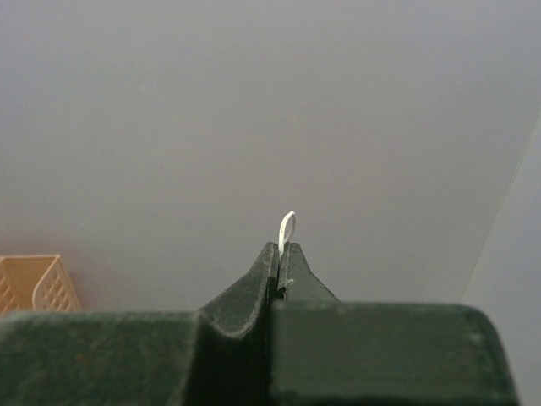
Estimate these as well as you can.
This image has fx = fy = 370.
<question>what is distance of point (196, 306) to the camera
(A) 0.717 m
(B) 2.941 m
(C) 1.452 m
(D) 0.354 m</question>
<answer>A</answer>
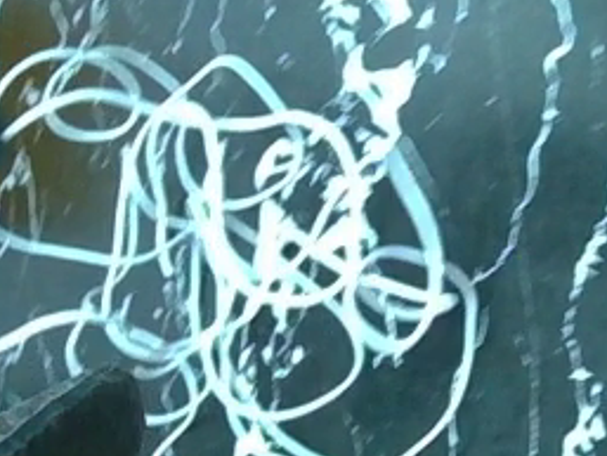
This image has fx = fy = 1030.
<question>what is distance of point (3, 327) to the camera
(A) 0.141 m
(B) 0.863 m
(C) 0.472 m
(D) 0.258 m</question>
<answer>C</answer>
